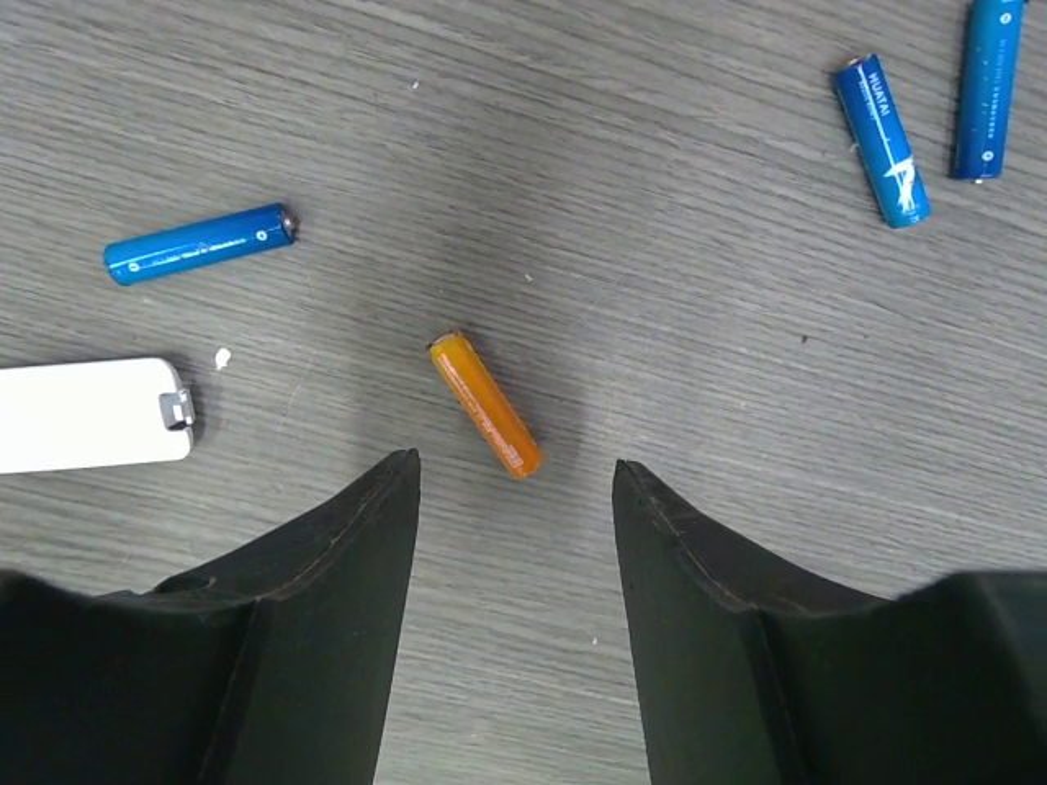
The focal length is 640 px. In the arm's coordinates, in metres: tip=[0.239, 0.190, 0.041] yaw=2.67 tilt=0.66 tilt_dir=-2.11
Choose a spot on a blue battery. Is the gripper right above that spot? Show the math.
Blue battery: pixel (202, 244)
Going straight down, the gripper lands at: (511, 447)
Gap right in the picture ≈ -0.072 m
Gap up in the picture ≈ 0.051 m
Picture right, in the arm's axes = (cos(yaw), sin(yaw)) = (cos(2.67), sin(2.67)) = (-0.891, 0.454)
Picture up, in the arm's axes = (-sin(yaw), cos(yaw)) = (-0.454, -0.891)
Move = gap right * picture right + gap up * picture up = -0.072 * (-0.891, 0.454) + 0.051 * (-0.454, -0.891) = (0.041, -0.078) m
New position = tip + move = (0.239, 0.190) + (0.041, -0.078) = (0.280, 0.112) m
Length of the move = sqrt(0.041^2 + (-0.078)^2) = 0.088 m
Lined up (within 0.02 m)? 0.088 >= 0.02, so no
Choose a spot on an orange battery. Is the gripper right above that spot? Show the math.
Orange battery: pixel (483, 404)
Going straight down, the gripper lands at: (511, 447)
Gap right in the picture ≈ -0.008 m
Gap up in the picture ≈ 0.012 m
Picture right, in the arm's axes = (cos(yaw), sin(yaw)) = (cos(2.67), sin(2.67)) = (-0.891, 0.454)
Picture up, in the arm's axes = (-sin(yaw), cos(yaw)) = (-0.454, -0.891)
Move = gap right * picture right + gap up * picture up = -0.008 * (-0.891, 0.454) + 0.012 * (-0.454, -0.891) = (0.002, -0.014) m
New position = tip + move = (0.239, 0.190) + (0.002, -0.014) = (0.241, 0.176) m
Length of the move = sqrt(0.002^2 + (-0.014)^2) = 0.014 m
Lined up (within 0.02 m)? 0.014 < 0.02, so yes
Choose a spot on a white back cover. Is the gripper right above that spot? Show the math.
White back cover: pixel (90, 417)
Going straight down, the gripper lands at: (511, 447)
Gap right in the picture ≈ -0.107 m
Gap up in the picture ≈ 0.009 m
Picture right, in the arm's axes = (cos(yaw), sin(yaw)) = (cos(2.67), sin(2.67)) = (-0.891, 0.454)
Picture up, in the arm's axes = (-sin(yaw), cos(yaw)) = (-0.454, -0.891)
Move = gap right * picture right + gap up * picture up = -0.107 * (-0.891, 0.454) + 0.009 * (-0.454, -0.891) = (0.091, -0.057) m
New position = tip + move = (0.239, 0.190) + (0.091, -0.057) = (0.330, 0.133) m
Length of the move = sqrt(0.091^2 + (-0.057)^2) = 0.107 m
Lined up (within 0.02 m)? 0.107 >= 0.02, so no
